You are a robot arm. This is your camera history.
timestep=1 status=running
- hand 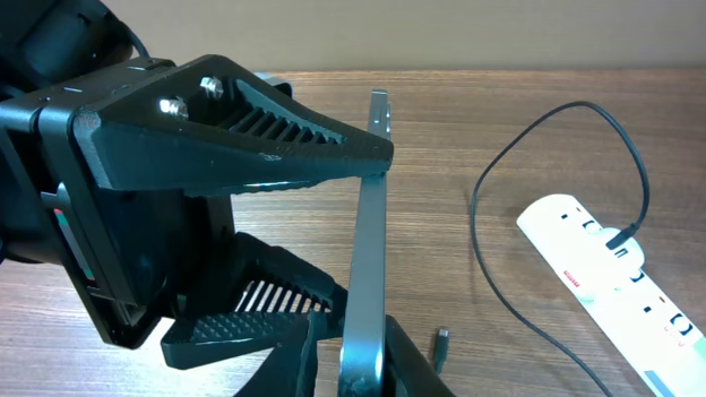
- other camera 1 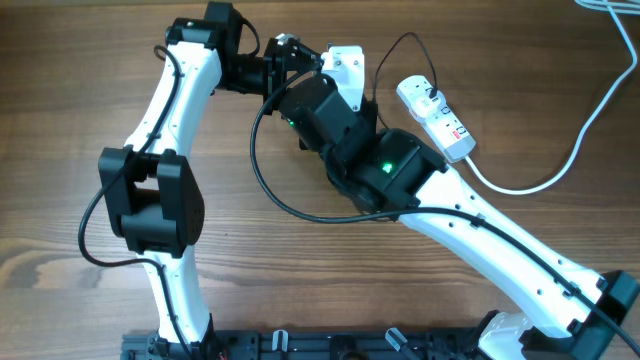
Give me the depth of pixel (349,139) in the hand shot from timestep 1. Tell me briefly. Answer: 11.6 cm from the camera.
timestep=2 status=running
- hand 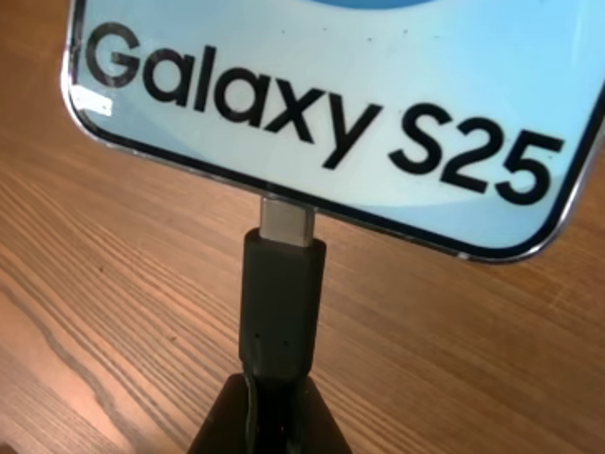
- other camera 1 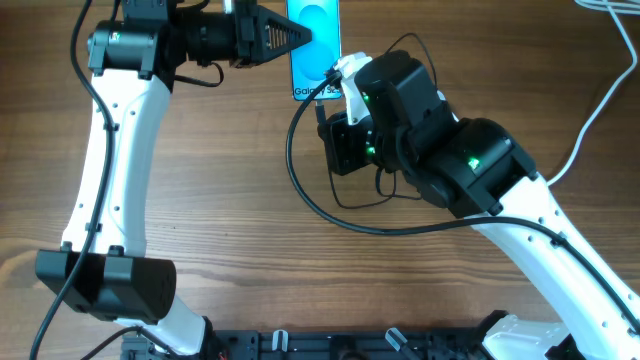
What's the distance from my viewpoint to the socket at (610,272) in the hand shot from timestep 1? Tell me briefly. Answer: The socket at (610,272) in the hand shot from timestep 1 sits about 32.7 cm away.
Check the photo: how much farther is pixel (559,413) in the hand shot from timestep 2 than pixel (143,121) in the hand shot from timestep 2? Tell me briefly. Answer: Pixel (559,413) in the hand shot from timestep 2 is 29.3 cm farther back.
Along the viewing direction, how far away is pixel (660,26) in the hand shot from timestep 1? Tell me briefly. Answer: Somewhere near 46.7 cm.
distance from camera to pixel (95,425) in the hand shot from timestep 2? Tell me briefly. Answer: 46.2 cm from the camera.
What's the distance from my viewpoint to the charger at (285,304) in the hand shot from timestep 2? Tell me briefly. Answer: 8.6 cm.
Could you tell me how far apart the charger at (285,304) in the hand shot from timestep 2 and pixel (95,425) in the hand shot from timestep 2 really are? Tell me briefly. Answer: About 44.5 cm.
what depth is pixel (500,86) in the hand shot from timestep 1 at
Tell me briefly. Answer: The depth is 51.5 cm.
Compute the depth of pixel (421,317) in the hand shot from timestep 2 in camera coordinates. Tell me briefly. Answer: Roughly 40.3 cm from the viewpoint.
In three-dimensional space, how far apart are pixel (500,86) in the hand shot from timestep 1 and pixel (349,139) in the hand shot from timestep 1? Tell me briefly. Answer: About 47.1 cm apart.
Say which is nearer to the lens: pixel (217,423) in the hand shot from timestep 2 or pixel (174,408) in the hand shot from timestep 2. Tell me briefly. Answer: Pixel (217,423) in the hand shot from timestep 2, by the look of it.
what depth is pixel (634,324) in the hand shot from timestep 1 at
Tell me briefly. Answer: 33.6 cm, roughly.
